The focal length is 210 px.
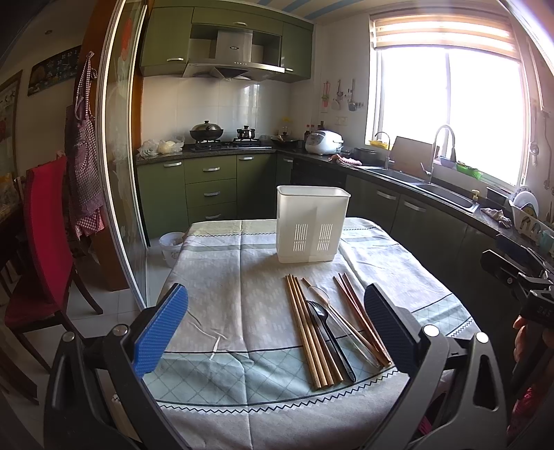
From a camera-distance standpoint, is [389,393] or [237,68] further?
[237,68]

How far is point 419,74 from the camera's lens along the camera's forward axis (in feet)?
3.577

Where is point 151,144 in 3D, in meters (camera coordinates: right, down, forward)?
(-1.088, -0.721, 1.541)

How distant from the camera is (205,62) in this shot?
1339mm

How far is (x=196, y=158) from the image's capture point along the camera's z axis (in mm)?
1600

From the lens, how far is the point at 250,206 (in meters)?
2.051

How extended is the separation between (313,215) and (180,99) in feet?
6.886

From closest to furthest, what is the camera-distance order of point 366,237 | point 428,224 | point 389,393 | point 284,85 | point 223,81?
point 389,393 < point 366,237 < point 428,224 < point 223,81 < point 284,85

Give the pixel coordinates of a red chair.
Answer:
(45, 242)

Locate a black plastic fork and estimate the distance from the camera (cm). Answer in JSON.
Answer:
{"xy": [329, 336], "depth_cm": 28.3}

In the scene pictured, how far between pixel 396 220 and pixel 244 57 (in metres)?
1.939

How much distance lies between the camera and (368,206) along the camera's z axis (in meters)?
1.156

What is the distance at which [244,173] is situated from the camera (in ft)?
6.142

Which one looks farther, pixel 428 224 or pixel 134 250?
pixel 134 250

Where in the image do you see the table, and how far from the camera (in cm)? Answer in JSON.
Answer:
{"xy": [222, 277], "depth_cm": 40.5}

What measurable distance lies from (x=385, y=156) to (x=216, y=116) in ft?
5.590

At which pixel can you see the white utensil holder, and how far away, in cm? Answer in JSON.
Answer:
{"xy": [312, 223], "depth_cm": 41.9}

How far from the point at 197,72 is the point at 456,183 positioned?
2375 millimetres

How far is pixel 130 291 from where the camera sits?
1.186 metres

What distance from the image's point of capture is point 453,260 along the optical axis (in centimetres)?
72.2

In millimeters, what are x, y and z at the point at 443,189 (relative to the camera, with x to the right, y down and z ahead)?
(1067, -240, 1024)

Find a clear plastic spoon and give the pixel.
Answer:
(346, 329)
